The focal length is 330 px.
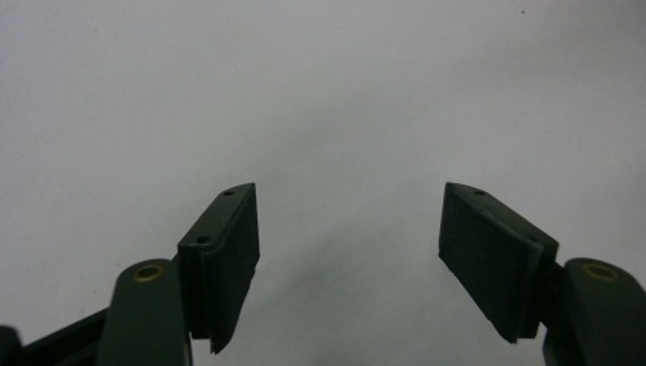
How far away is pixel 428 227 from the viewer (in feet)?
0.439

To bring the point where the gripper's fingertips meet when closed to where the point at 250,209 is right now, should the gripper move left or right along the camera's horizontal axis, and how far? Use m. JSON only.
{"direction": "left", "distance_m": 0.030}

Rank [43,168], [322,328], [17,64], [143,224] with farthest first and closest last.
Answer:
[17,64] → [43,168] → [143,224] → [322,328]

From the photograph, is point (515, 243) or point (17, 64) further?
point (17, 64)

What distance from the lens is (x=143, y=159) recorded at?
0.545 feet

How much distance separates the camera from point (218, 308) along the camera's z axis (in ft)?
0.233

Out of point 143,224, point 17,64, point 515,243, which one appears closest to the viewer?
point 515,243

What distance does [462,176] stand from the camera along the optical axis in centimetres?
14.1

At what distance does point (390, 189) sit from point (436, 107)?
0.049 metres

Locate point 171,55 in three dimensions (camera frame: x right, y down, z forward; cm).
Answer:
(-9.1, -7.6, 19.6)

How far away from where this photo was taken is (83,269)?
0.475 feet

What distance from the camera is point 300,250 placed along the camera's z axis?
0.447ft

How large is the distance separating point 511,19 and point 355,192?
0.130 m

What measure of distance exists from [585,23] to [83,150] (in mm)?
269

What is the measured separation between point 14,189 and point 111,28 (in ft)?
0.381

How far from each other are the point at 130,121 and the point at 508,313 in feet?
0.624

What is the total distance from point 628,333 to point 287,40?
0.612ft

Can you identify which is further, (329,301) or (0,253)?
(0,253)

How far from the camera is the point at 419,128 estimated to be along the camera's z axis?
0.504 ft

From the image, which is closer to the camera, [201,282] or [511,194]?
[201,282]

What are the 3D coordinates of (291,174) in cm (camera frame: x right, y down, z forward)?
(-1.4, -0.4, 15.2)

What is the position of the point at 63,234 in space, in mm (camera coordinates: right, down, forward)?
(-122, 24, 154)

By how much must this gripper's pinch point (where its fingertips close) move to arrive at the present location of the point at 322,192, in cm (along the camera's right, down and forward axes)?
(-1.0, -0.3, 3.2)

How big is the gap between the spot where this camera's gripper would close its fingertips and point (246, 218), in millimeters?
39

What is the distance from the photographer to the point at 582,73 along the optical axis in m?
0.155

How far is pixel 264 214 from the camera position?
0.145 metres

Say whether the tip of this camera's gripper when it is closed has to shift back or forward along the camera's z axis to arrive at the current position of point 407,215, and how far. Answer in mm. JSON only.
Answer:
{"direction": "forward", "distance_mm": 24}
